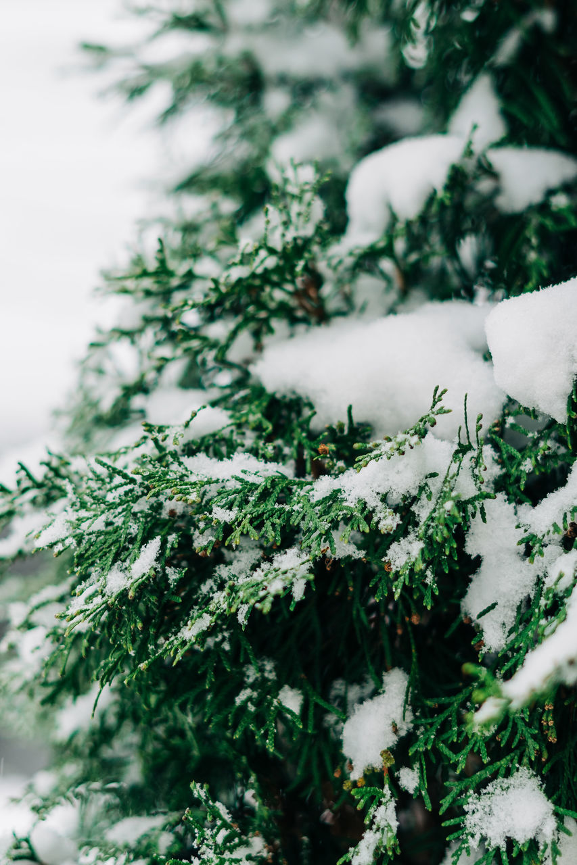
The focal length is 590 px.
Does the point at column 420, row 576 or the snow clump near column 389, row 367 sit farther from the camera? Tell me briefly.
The snow clump near column 389, row 367, by depth.
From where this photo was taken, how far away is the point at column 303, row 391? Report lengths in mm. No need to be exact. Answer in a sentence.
It's about 291 mm away.
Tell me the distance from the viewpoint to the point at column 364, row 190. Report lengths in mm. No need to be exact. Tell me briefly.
About 343 mm from the camera.
